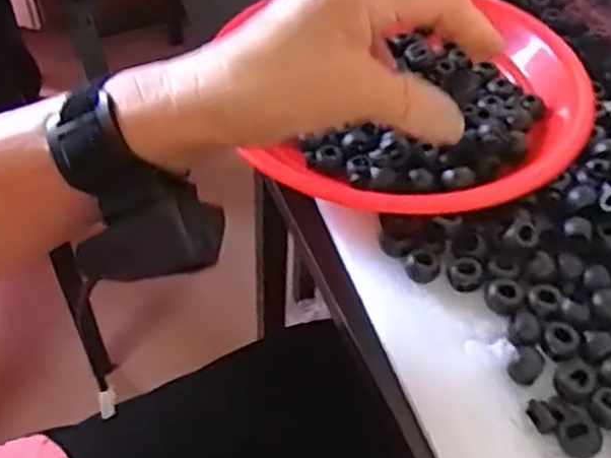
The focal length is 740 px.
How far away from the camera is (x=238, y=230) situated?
1.17 meters

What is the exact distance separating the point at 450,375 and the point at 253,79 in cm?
16.8

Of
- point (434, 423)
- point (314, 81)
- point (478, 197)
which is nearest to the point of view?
point (314, 81)

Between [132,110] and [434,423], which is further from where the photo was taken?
[434,423]

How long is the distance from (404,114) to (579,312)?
131 millimetres

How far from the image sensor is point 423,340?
371 millimetres

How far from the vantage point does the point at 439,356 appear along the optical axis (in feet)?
1.20

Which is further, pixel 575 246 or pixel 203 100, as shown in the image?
pixel 575 246

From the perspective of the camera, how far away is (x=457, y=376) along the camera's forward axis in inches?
14.17

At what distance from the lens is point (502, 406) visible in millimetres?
353

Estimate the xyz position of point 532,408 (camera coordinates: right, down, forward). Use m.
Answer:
(0.100, 0.079, 0.349)

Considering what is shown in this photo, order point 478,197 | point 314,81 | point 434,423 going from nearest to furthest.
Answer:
1. point 314,81
2. point 434,423
3. point 478,197

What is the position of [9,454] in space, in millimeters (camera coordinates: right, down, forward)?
(-198, 150, 496)

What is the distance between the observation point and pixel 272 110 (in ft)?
1.00

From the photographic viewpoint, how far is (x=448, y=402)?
1.161 feet

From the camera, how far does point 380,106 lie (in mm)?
313

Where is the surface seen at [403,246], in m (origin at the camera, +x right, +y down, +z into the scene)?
(0.050, 0.008, 0.392)

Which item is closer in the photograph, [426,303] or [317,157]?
[426,303]

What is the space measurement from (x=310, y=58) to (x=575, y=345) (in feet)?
0.60

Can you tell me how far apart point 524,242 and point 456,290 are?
0.136 ft

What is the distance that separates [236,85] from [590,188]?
20.6 centimetres

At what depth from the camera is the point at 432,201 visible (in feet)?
1.27

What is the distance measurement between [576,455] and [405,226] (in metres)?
0.13
